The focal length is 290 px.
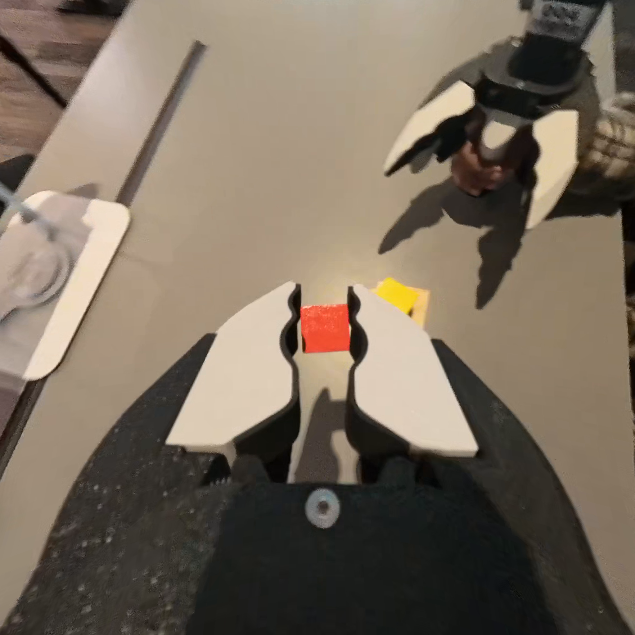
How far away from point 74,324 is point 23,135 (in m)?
1.98

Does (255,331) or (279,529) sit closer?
(279,529)

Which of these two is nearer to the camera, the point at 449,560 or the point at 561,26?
the point at 449,560

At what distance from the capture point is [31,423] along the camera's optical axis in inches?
12.68

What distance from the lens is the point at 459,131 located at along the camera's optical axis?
0.787 ft

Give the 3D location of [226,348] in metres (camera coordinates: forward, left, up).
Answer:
(0.089, 0.027, -0.009)

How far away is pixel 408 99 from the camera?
14.70 inches

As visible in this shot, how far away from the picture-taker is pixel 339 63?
40.6cm

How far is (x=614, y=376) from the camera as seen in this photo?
0.26 m

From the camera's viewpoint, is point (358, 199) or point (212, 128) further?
point (212, 128)

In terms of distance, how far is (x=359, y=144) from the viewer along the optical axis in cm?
36.4

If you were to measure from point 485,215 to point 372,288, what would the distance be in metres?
0.15

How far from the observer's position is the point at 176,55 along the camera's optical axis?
0.45 m

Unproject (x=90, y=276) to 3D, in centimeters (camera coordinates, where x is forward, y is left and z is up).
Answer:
(35.7, 27.3, 5.1)

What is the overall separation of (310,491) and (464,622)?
26 millimetres

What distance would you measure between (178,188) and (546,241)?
44.5 centimetres

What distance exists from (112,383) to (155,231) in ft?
0.61

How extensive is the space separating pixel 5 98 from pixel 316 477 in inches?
102.26

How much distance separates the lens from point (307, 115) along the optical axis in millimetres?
387

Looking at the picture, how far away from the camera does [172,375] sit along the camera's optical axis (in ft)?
0.26

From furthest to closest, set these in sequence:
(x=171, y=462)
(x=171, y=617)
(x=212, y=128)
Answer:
1. (x=212, y=128)
2. (x=171, y=462)
3. (x=171, y=617)

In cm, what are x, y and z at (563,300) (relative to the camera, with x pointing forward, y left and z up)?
(28.4, -24.8, 1.8)

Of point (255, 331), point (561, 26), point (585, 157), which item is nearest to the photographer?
point (255, 331)
